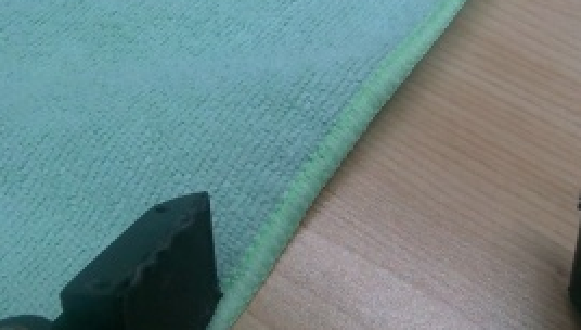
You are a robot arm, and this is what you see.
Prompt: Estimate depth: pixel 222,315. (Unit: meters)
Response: approximately 0.098 m

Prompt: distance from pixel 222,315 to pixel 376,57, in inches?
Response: approximately 2.8 in

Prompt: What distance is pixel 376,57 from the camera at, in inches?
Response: approximately 4.7 in

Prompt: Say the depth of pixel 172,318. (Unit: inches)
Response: approximately 2.8 in

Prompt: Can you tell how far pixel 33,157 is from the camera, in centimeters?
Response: approximately 11.0 cm

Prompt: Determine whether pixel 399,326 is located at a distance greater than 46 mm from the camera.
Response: yes

